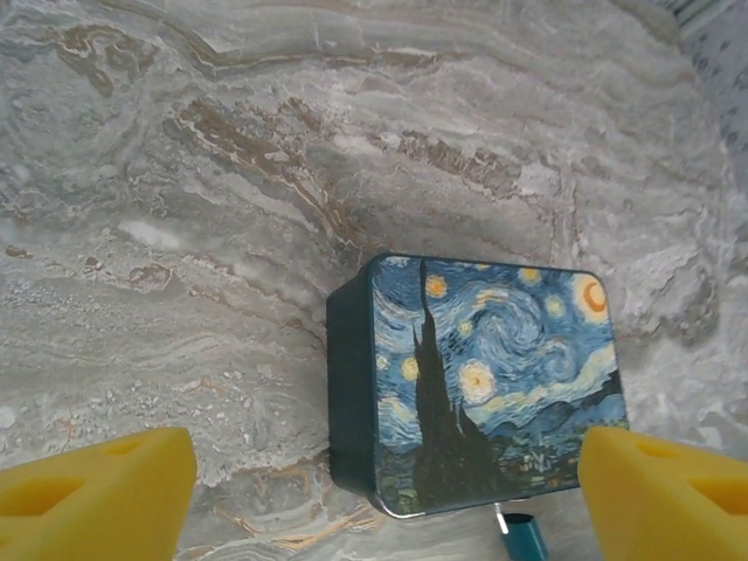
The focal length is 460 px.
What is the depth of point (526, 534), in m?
0.252
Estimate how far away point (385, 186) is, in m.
0.343
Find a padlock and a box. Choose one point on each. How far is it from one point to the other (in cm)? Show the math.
Padlock: at (526, 539), depth ~ 25.3 cm
Box: at (491, 374), depth ~ 25.0 cm
Difference across the image ~ 9.5 cm
Depth difference = 25.3 - 25.0 = 0.3 cm
Total distance = sqrt(difference across the image**2 + depth difference**2) = sqrt(9.5**2 + 0.3**2) = 9.5 cm
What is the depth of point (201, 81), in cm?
30.3
